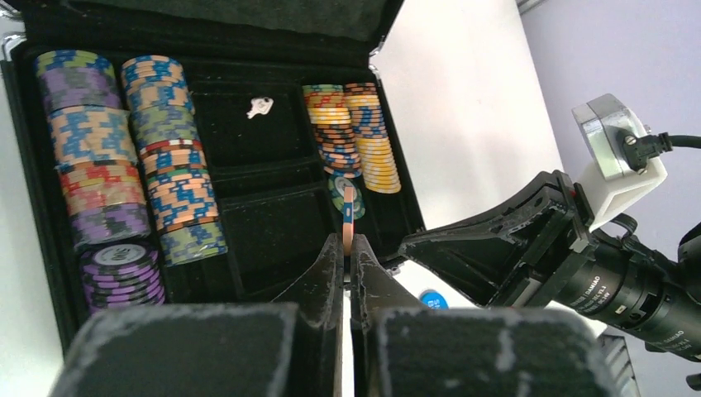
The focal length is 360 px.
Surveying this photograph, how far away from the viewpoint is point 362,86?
35.0cm

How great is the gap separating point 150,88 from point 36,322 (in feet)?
0.515

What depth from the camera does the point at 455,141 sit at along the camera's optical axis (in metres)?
0.503

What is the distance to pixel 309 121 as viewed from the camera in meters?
0.326

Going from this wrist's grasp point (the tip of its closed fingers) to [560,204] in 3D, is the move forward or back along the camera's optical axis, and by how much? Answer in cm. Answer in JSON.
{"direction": "forward", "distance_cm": 6.6}

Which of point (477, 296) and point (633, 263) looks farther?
point (477, 296)

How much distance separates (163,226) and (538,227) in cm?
24.0

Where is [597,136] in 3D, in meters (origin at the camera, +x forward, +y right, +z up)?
(0.195, 0.136, 0.035)

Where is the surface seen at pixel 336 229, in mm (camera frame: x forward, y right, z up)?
(320, -15, -26)

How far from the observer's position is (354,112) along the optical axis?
0.348 m

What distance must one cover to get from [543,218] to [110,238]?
0.263m

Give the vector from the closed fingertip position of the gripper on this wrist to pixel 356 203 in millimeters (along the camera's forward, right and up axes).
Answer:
(187, 6, 14)

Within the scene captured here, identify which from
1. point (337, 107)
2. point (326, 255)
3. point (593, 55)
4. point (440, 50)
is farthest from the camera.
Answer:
point (593, 55)

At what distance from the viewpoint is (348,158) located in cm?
32.3

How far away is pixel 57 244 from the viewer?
19.7 cm

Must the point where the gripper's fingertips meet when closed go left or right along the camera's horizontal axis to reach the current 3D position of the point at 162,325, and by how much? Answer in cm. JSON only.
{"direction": "left", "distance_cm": 1.6}

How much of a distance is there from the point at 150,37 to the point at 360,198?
209mm

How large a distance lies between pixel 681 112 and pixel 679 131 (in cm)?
3.2

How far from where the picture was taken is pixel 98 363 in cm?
3.1

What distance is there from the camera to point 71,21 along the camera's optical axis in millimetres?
214

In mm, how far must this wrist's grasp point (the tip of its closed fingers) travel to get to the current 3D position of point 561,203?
146

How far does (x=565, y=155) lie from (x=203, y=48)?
0.739 meters

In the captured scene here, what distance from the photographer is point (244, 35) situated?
0.285m

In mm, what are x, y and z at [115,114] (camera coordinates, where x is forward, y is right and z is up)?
(217, -146, 53)

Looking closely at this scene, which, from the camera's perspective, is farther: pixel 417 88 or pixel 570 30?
pixel 570 30

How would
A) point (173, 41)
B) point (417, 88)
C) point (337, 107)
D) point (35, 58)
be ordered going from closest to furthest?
point (35, 58) → point (173, 41) → point (337, 107) → point (417, 88)

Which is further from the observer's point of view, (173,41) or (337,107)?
(337,107)
